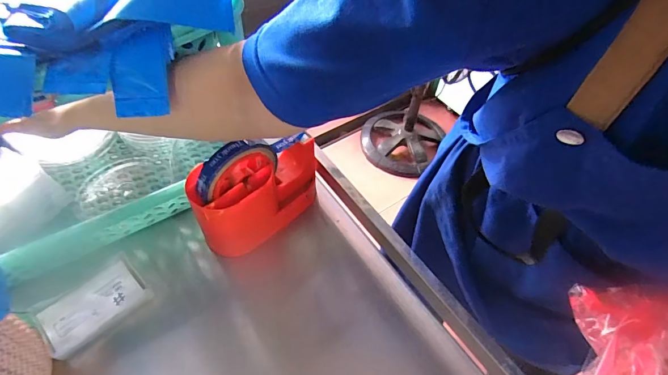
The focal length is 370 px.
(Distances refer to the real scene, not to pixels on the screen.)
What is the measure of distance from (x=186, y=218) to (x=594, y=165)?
41.7cm

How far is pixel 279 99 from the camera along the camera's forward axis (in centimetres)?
26.1

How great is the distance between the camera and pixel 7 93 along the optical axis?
0.801 feet

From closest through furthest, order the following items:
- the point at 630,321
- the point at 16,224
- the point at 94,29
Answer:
the point at 94,29, the point at 630,321, the point at 16,224

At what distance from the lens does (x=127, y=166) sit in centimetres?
49.8

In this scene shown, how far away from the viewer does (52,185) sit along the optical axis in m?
0.42

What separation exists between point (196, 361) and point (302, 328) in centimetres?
11.4

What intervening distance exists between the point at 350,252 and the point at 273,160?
14.9 cm

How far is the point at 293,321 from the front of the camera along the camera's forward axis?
42.2cm

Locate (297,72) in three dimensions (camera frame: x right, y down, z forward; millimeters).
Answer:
(-24, -74, 240)

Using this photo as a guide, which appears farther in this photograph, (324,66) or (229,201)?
(229,201)

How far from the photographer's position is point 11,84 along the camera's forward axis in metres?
0.25

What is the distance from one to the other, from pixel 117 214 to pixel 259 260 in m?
0.16

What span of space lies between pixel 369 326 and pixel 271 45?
1.044 feet

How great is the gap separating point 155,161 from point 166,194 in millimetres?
119

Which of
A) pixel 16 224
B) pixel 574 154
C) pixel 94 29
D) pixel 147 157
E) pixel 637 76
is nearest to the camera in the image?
pixel 637 76

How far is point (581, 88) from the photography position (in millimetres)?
202

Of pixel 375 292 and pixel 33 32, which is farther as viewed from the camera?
pixel 375 292

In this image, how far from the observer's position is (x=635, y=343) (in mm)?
329

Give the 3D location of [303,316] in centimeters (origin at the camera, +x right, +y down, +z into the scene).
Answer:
(-3.5, 14.9, 42.5)

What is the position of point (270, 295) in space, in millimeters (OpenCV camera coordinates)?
(-73, 125, 428)

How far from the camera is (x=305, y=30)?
22.3 cm

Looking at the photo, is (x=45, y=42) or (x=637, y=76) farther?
(x=45, y=42)
